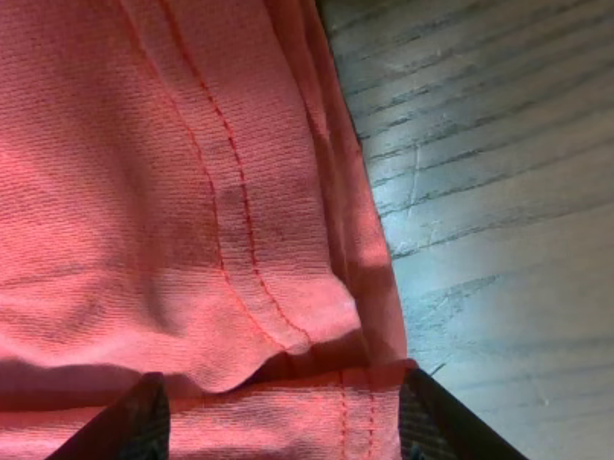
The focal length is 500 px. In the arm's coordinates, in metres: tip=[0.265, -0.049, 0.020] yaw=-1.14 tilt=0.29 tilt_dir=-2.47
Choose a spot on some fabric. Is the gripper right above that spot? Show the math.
Fabric: pixel (87, 215)
Where the gripper would land: (274, 339)
Gap right in the image ≈ -0.034 m
Gap up in the image ≈ 0.032 m
Image right, in the arm's axes = (cos(yaw), sin(yaw)) = (cos(-1.14), sin(-1.14)) = (0.418, -0.909)
Image up, in the arm's axes = (-sin(yaw), cos(yaw)) = (0.909, 0.418)
Move = gap right × image right + gap up × image up = -0.034 × (0.418, -0.909) + 0.032 × (0.909, 0.418) = (0.015, 0.044) m
Target = tip + move = (0.265, -0.049) + (0.015, 0.044) = (0.280, -0.005) m
Distance to move = √(0.015² + 0.044²) = 0.046 m
Lined up (within 0.02 m)? 0.046 ≥ 0.02, so no
